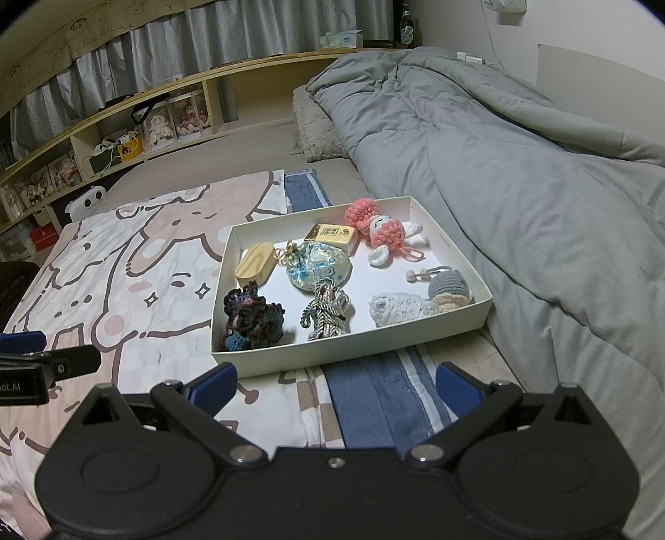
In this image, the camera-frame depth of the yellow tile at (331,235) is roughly 476 mm.
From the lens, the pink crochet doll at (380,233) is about 444 mm away.
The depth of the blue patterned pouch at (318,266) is 411 mm.
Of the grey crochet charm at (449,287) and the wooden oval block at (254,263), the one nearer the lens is the grey crochet charm.
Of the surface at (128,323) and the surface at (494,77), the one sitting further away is the surface at (494,77).
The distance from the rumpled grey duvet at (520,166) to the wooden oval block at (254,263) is 425 mm.
